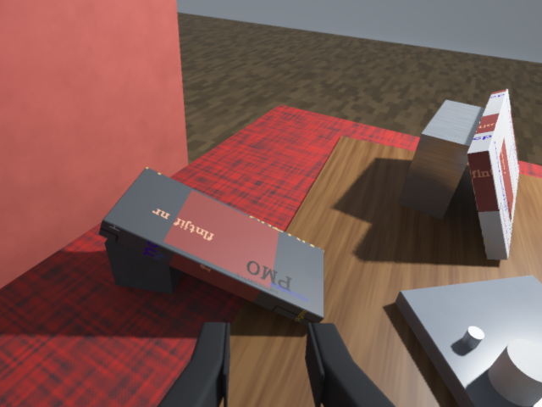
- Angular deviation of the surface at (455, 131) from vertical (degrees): 90°
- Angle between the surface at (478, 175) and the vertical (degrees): 0°
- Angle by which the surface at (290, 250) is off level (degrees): 22°
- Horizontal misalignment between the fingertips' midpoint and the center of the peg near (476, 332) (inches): 5.0 in
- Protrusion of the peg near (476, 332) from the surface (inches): 0.4 in
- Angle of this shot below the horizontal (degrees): 35°
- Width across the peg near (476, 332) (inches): 0.3 in
